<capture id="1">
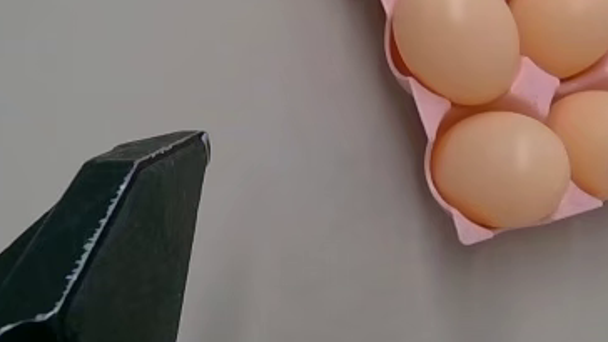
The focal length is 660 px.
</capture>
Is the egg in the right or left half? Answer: right
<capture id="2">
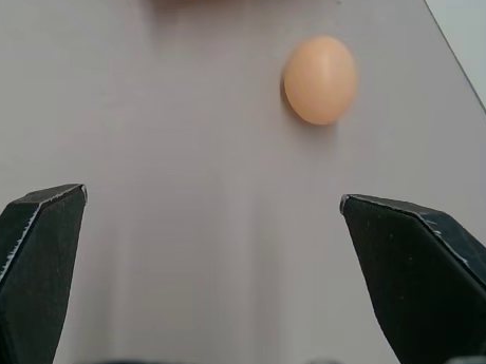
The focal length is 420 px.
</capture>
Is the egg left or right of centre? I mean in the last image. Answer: right
